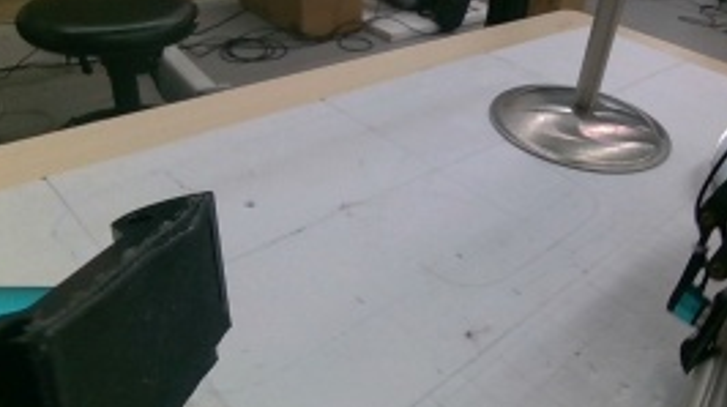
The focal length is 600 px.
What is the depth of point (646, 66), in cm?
64.1
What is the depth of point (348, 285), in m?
0.305
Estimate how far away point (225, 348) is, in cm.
26.2
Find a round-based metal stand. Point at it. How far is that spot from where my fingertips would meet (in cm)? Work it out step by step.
Where the fingertips would meet: at (499, 225), depth ≈ 11.4 cm
Round-based metal stand: at (608, 137), depth ≈ 47.1 cm
Forward = object depth - fingertip depth = 47.1 - 11.4 = 35.7 cm
Right of the fingertips ≈ 11.7 cm
Down from the fingertips ≈ -4.6 cm
Straight-line distance = √(forward² + right² + down²) = √(35.7² + 11.7² + (-4.6)²) = 37.8 cm
